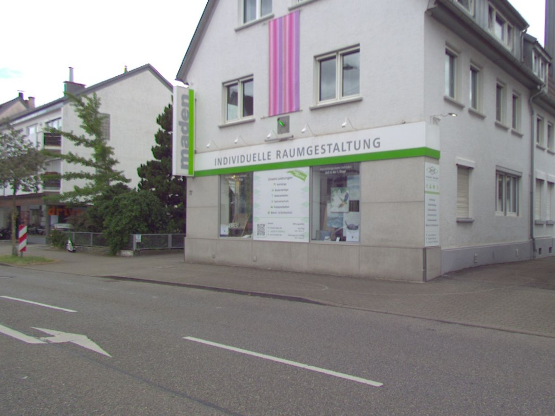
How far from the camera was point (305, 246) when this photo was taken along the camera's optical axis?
44.6ft

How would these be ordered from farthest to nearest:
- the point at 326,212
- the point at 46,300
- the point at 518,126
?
the point at 518,126 > the point at 326,212 > the point at 46,300

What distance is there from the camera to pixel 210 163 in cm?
1682

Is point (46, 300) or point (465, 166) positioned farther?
point (465, 166)

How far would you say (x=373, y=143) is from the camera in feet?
39.6

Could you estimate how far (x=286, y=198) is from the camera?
46.5ft

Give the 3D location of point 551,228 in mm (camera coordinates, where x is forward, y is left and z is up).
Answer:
(19668, -11997, -846)

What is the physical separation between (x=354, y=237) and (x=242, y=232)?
5938mm

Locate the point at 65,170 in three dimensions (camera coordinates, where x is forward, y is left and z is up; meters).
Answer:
(32.04, 13.70, 2.33)

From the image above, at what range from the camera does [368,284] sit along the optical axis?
11058 millimetres

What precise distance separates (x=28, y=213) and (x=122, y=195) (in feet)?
63.7

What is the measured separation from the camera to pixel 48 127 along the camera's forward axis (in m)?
34.7

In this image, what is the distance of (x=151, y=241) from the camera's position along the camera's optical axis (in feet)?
72.6

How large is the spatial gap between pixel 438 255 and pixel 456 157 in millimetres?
2864

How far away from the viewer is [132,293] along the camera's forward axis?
36.2 ft

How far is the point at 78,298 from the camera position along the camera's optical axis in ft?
33.6

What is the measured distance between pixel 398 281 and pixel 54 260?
1537cm

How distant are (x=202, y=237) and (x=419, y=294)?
9412mm

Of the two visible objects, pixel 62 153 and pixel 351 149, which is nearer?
pixel 351 149

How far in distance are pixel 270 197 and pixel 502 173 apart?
26.3 feet

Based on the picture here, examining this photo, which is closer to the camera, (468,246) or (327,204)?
(468,246)

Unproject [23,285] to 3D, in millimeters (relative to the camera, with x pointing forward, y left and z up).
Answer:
(12718, 6511, -1945)

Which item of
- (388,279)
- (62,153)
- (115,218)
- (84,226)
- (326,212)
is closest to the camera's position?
(388,279)
